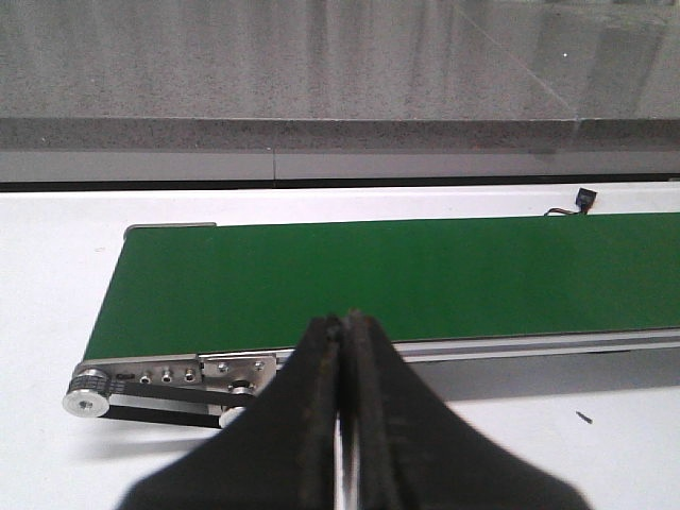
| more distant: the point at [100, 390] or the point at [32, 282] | point at [32, 282] |
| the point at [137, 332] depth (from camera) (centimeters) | 37.1 |
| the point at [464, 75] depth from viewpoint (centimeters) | 75.3 |
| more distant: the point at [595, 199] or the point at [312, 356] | point at [595, 199] |
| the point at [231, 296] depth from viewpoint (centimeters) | 40.3 |
